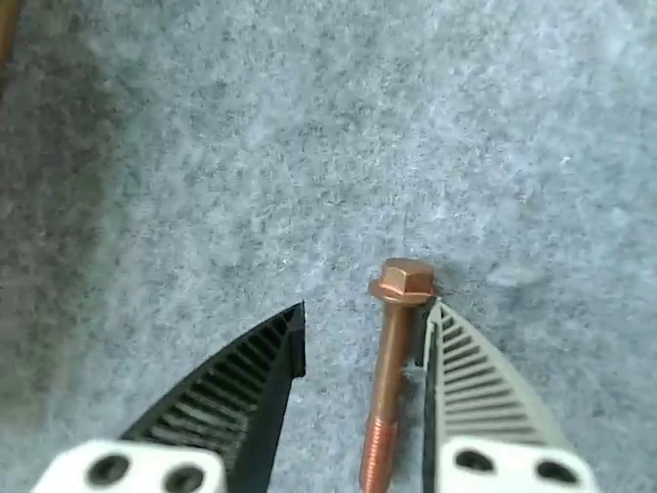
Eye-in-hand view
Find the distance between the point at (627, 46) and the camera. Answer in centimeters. 11.9 cm.
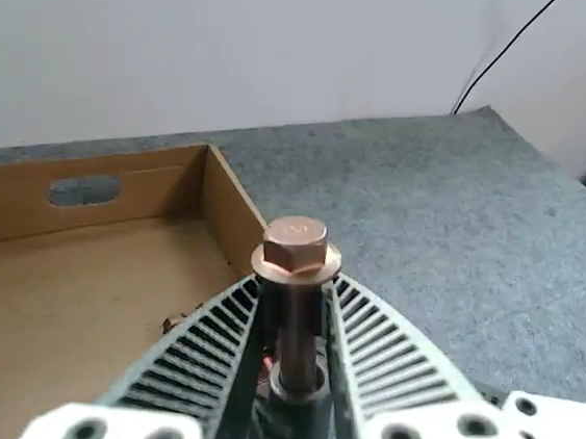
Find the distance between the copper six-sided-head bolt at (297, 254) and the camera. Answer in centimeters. 11.3 cm.
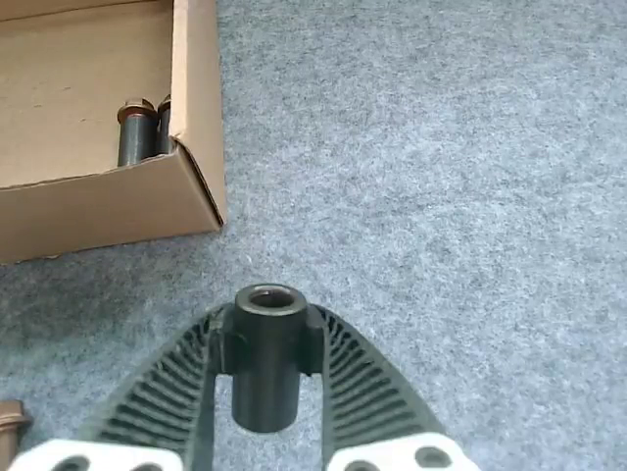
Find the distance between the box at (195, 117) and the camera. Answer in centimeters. 17.0 cm.
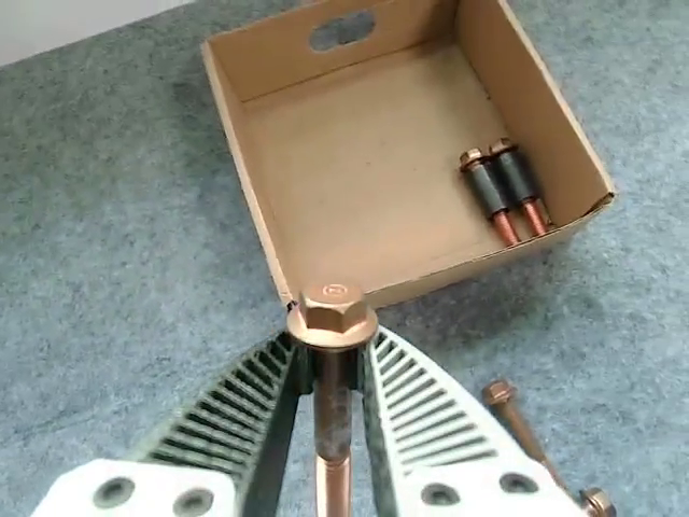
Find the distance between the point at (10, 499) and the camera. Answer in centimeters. 28.6 cm.
